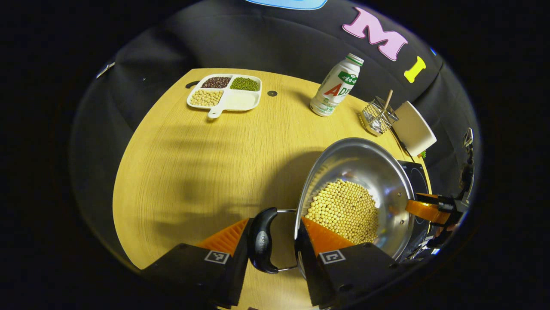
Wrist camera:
Question: Guess how far the spot at x=280, y=159 is from the lens.
Answer: 23.0 centimeters

Question: Could you estimate how far the white bottle near x=337, y=86 is from the camera?
Answer: 23.4 centimeters

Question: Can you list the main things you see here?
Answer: Table, metal pot, yellow beans, bottle, divided tray, small glass container, gripper fingers

Question: Give the depth of the steel pot near x=365, y=161 relative to the camera.
Answer: 21.7 centimeters

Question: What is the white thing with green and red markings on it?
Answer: A bottle

Question: The spot at x=316, y=128 — depth?
Answer: 29.6 centimeters

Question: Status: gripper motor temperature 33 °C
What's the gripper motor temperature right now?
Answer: The gripper motor temperature is 33 °C.

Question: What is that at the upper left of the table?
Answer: It is a white divided tray holding different beans or grains.

